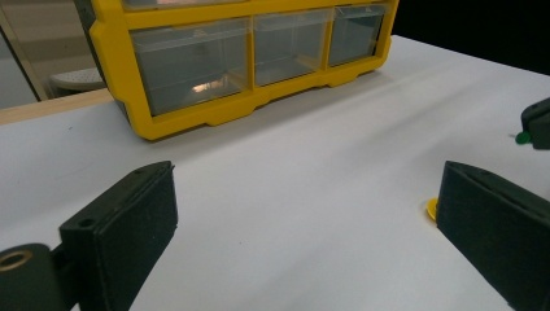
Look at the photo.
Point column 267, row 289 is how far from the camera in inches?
~6.7 inches

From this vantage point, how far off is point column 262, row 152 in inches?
~10.9 inches

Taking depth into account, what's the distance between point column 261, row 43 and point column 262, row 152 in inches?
~5.0 inches

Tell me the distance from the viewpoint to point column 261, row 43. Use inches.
~12.3 inches

